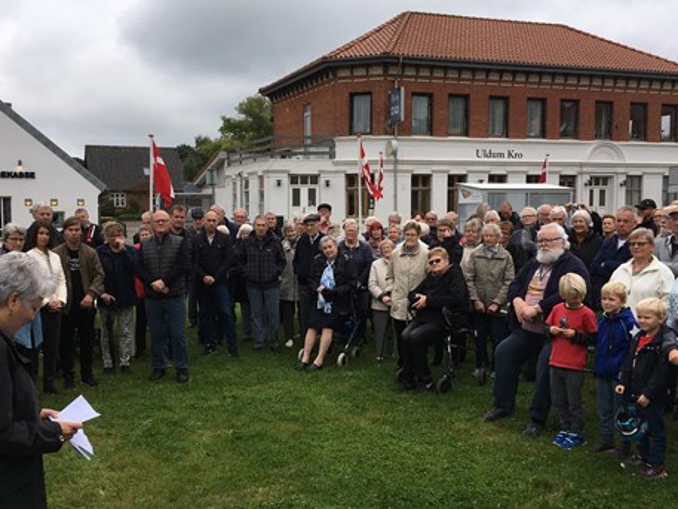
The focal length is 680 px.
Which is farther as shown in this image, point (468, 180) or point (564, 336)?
point (468, 180)

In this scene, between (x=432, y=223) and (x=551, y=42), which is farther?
(x=551, y=42)

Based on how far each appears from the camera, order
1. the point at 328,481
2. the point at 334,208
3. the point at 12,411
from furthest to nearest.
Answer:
1. the point at 334,208
2. the point at 328,481
3. the point at 12,411

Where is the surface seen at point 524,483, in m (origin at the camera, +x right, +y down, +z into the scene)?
(1.41, 1.74, 5.23)

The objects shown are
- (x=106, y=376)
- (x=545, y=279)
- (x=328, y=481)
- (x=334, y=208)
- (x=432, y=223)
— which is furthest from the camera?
(x=334, y=208)

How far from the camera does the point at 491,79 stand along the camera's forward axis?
103 ft

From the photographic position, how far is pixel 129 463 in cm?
556

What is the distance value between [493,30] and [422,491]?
32.1 metres

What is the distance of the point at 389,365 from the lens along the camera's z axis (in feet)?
29.2

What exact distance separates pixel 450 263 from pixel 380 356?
1.98 meters

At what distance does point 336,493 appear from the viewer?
5.03 metres

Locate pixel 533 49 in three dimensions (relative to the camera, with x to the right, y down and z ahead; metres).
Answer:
(9.25, -9.77, 32.82)

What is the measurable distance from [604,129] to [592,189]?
298cm

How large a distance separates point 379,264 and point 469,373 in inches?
71.0

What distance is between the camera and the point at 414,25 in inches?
1285

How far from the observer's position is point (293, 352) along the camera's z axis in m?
9.77

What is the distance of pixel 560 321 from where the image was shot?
6.11 m

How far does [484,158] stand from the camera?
31.6 meters

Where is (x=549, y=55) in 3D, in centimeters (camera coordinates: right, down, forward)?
(993, -940, 3254)

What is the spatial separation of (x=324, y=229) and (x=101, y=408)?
14.9 feet

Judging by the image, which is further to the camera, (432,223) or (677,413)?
(432,223)

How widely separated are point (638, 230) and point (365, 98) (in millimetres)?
24782

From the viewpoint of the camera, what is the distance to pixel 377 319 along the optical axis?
9.20 m
